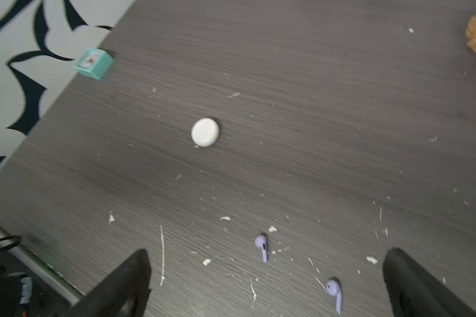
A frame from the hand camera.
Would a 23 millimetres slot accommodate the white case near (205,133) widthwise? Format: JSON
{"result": false}

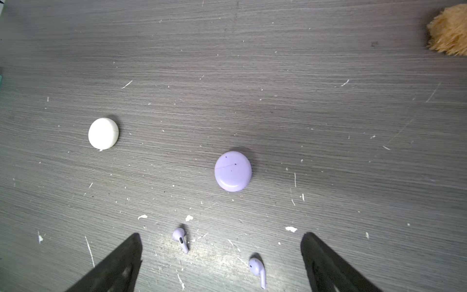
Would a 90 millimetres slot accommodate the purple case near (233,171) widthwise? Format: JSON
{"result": true}

